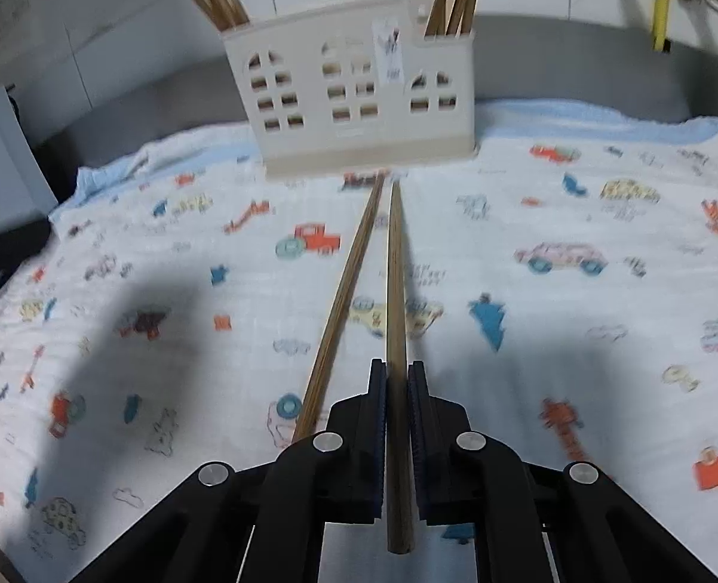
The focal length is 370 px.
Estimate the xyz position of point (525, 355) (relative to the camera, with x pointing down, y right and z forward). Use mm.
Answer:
(31, 77, 157)

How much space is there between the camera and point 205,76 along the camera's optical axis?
353mm

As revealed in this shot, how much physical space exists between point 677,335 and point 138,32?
61.6 centimetres

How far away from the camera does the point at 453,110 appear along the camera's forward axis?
257mm

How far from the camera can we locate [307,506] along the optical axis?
61 millimetres

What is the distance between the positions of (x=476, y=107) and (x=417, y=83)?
0.138 metres

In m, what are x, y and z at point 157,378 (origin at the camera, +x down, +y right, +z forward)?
(0.051, -0.119, 0.189)

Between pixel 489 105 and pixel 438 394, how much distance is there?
328mm

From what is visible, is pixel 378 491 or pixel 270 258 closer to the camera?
pixel 378 491

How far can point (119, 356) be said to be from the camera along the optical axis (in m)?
0.206

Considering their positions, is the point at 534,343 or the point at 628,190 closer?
the point at 534,343

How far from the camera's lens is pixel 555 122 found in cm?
31.9

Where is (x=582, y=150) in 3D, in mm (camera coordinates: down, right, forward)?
(-130, 204, 274)

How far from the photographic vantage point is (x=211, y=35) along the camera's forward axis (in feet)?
1.107

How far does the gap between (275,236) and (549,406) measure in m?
0.205

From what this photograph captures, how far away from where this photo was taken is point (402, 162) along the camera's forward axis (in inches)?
11.50

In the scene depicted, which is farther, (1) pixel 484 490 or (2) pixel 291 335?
(2) pixel 291 335

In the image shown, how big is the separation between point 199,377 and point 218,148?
0.305 metres

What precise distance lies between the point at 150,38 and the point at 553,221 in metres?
0.505

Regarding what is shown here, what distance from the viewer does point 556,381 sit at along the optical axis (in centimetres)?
14.5

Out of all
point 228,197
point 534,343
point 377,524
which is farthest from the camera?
point 228,197

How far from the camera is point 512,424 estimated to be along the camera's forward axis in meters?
0.137

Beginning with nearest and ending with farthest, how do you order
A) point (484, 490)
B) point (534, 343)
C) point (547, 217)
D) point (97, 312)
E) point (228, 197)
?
1. point (484, 490)
2. point (534, 343)
3. point (547, 217)
4. point (97, 312)
5. point (228, 197)
